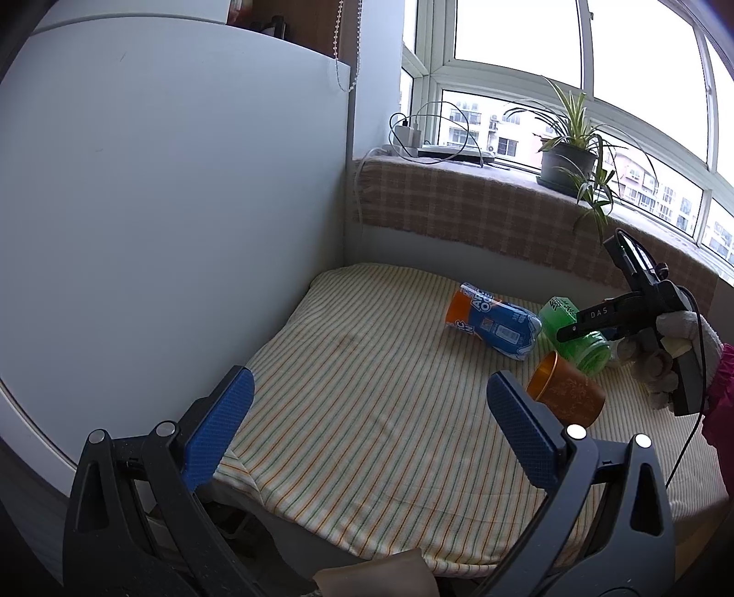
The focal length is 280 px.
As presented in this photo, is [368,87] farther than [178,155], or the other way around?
[368,87]

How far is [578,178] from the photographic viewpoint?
1.182 ft

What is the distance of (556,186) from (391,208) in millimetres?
373

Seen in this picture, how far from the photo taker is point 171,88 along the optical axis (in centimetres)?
15.6

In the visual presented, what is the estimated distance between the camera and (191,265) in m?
0.254

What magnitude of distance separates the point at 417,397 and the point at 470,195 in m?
0.360

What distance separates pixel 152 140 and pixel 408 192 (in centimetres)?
43.1

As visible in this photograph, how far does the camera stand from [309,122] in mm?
373

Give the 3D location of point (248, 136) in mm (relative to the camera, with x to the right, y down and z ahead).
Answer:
(-139, -181, 274)

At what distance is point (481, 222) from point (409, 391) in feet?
1.121

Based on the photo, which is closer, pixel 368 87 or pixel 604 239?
pixel 604 239

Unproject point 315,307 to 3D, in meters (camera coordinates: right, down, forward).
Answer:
(-0.076, 0.024, 0.408)

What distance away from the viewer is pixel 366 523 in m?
0.164

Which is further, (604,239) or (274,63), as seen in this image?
(604,239)

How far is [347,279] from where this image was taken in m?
0.485

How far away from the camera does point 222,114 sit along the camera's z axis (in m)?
0.225

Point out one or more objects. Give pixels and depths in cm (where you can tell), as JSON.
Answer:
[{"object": "plant pot", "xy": [569, 166]}, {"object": "copper cup", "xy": [566, 391], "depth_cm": 21.7}, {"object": "white panel", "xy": [160, 207], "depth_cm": 19.8}]

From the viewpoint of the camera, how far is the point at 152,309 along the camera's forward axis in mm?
214
